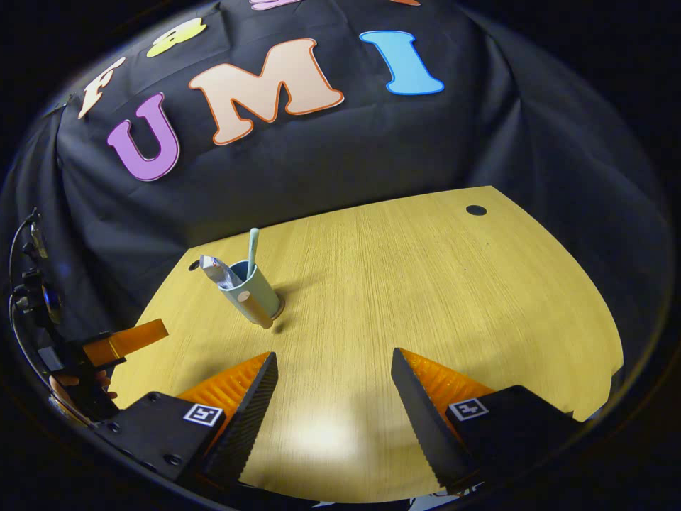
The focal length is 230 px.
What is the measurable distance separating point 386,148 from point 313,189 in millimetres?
240

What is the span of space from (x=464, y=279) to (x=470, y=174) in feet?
1.404

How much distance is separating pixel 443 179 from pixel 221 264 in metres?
0.609

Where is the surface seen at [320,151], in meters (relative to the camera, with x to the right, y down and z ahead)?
(-0.050, -0.307, 0.535)

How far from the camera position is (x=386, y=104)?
0.445m

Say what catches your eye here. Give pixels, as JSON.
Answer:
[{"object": "cup", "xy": [255, 292]}]

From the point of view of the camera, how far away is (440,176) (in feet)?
1.884

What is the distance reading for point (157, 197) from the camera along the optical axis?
0.544 m

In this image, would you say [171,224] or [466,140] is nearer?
[466,140]

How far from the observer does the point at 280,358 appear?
12.23 inches

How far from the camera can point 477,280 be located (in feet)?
1.061

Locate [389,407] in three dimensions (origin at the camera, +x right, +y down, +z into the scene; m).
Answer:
(0.062, 0.206, 0.211)

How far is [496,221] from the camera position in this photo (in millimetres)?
423

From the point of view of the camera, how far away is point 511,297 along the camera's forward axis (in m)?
0.276

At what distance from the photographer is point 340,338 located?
315mm

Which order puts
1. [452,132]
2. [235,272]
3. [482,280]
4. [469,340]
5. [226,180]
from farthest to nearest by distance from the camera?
1. [226,180]
2. [452,132]
3. [235,272]
4. [482,280]
5. [469,340]

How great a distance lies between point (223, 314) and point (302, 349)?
0.217 metres

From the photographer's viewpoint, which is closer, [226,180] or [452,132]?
[452,132]
